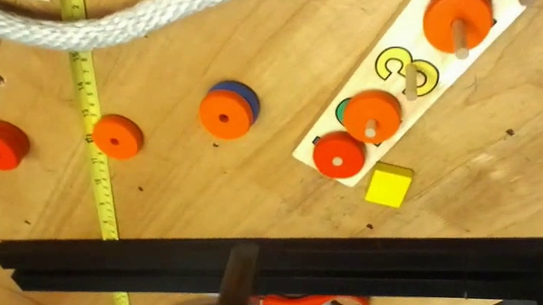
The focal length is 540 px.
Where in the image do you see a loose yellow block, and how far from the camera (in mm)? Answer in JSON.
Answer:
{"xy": [389, 184], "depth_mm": 396}

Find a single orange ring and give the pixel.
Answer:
(117, 135)

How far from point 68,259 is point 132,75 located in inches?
9.50

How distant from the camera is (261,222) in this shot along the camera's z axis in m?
0.468

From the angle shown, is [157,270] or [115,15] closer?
[115,15]

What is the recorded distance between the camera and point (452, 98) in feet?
1.152

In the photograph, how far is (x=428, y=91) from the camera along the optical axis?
13.28 inches

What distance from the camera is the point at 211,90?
0.379 meters

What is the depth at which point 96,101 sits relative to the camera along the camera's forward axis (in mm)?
414

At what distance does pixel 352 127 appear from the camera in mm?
355

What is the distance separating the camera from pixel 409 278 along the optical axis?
460mm

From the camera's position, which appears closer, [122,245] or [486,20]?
[486,20]

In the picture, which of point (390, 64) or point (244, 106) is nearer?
point (390, 64)

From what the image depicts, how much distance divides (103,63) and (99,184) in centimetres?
12.7

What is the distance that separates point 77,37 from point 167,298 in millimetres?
331

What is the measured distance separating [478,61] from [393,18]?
6.0 cm

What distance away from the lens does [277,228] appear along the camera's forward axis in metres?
0.469

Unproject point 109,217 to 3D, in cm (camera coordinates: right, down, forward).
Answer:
(-14.8, 6.0, 50.3)

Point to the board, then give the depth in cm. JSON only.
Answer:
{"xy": [363, 79], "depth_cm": 34.2}

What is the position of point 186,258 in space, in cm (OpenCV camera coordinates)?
(-7.9, 9.9, 50.3)
